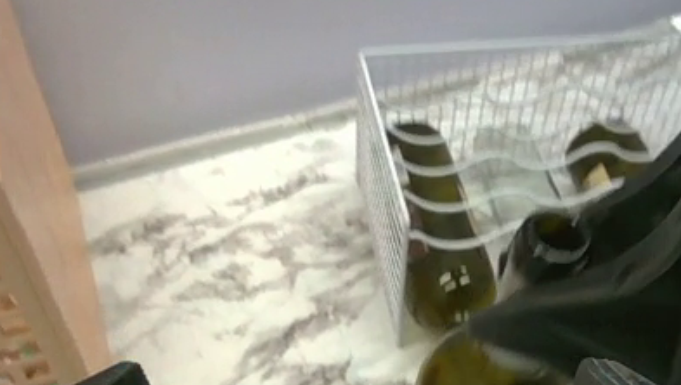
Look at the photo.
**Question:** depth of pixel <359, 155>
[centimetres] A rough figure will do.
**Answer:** 71 cm

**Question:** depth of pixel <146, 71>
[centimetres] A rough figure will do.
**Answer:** 74 cm

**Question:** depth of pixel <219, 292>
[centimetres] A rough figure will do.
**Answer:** 65 cm

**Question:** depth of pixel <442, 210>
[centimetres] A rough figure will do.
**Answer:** 60 cm

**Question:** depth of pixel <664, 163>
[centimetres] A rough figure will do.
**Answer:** 24 cm

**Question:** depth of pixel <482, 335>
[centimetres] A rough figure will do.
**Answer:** 28 cm

